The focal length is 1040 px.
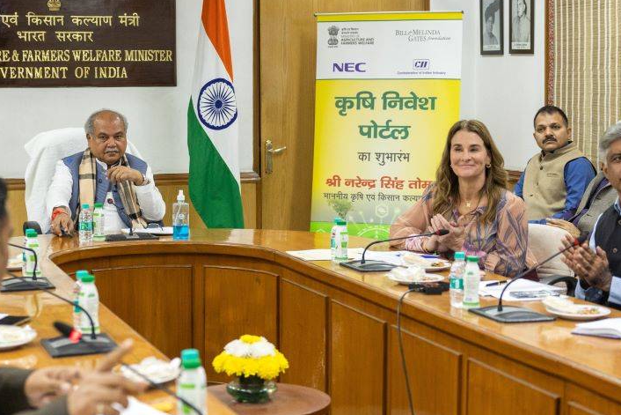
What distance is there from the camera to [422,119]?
284 inches

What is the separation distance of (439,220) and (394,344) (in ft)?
2.68

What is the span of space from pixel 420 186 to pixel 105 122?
260cm

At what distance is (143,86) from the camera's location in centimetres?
734

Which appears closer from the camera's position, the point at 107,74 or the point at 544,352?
the point at 544,352

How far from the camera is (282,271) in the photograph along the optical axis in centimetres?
482

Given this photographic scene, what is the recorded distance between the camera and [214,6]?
23.4 ft

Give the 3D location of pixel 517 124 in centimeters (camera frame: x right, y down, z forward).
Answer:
(153, -61, 756)

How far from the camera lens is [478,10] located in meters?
7.95

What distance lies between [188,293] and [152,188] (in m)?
0.68

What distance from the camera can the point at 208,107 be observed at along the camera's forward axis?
715cm

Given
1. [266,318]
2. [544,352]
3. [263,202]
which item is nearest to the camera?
[544,352]

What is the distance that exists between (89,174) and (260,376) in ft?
7.61

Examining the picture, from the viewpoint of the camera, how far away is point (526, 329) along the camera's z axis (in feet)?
10.4

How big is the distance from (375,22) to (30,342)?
15.5 ft

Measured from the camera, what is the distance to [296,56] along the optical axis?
7669 mm

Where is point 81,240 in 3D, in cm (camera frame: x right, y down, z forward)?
(-114, 16, 522)

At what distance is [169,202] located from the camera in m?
7.41

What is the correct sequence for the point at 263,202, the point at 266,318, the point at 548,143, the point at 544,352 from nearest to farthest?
the point at 544,352 < the point at 266,318 < the point at 548,143 < the point at 263,202

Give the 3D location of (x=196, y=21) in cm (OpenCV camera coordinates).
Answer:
(-82, -133, 741)

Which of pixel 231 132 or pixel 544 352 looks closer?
pixel 544 352

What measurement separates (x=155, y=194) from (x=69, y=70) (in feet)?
6.51
